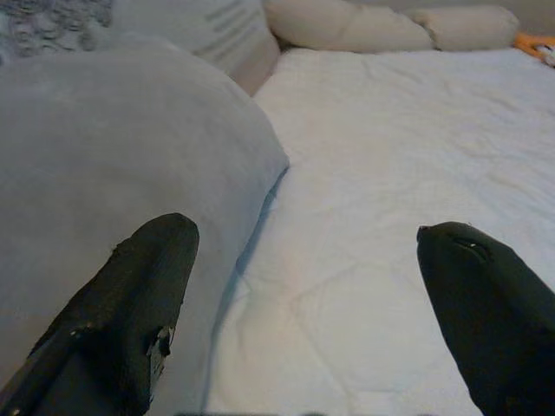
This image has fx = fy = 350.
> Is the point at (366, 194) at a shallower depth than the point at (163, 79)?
No.
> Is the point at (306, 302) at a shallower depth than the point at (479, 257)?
No.
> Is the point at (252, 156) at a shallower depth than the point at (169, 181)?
No.
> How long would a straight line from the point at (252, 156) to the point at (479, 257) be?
32.7 cm.
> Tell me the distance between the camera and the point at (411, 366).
28.1 cm.
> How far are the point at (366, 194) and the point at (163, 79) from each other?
28.3 cm.
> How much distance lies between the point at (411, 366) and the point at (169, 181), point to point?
23.7 cm.
